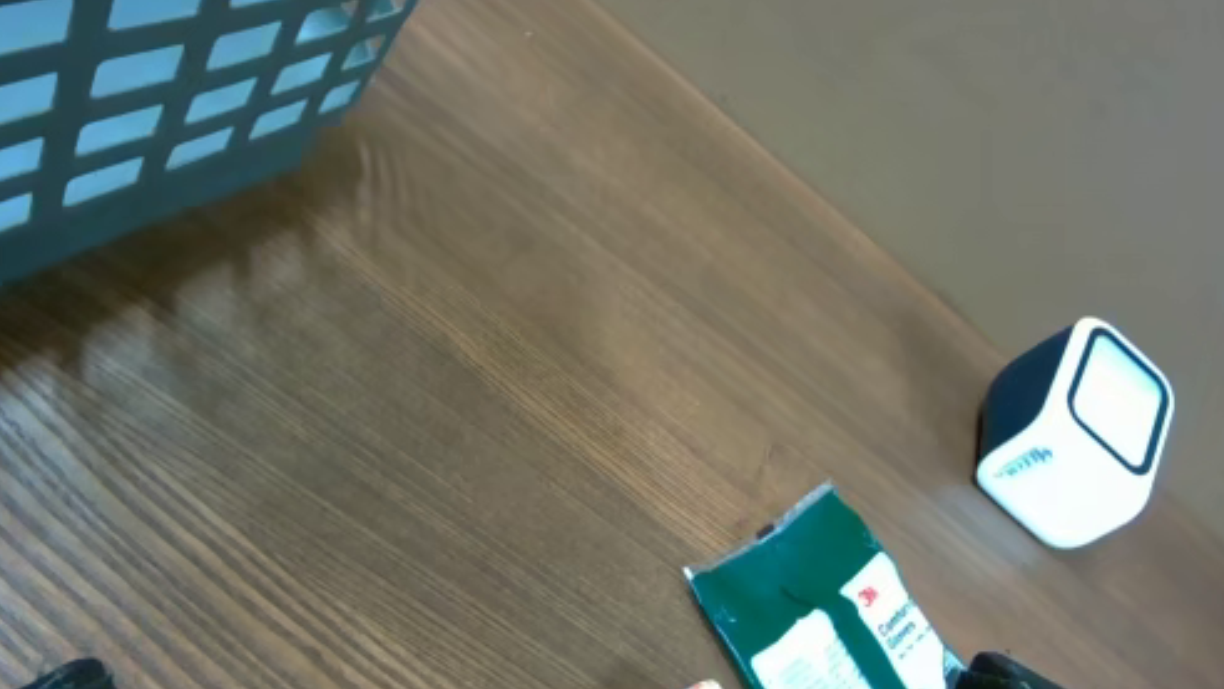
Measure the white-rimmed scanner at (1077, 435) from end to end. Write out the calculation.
Actual span ~ 11.9 cm
Edge pixels: (1008, 366), (1146, 504)
Span in pixels = sqrt((1146 - 1008)**2 + (504 - 366)**2) = 195 px
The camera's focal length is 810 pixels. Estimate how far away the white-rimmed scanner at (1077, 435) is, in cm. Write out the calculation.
Distance = focal length * actual span / span in pixels = 810 * 11.9 / 195 = 49.4 cm
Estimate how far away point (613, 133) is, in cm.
51.3
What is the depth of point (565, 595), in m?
0.31
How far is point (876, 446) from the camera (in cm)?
47.9
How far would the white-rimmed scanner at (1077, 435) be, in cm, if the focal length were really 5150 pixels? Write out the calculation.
Distance = focal length * actual span / span in pixels = 5150 * 11.9 / 195 = 314.3 cm
